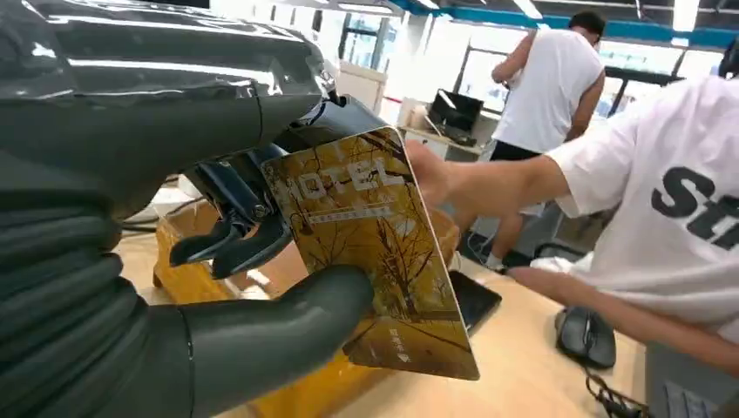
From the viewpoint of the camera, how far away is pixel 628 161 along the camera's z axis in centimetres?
53.3

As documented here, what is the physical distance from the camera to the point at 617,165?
0.534 m

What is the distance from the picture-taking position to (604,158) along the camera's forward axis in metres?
0.535
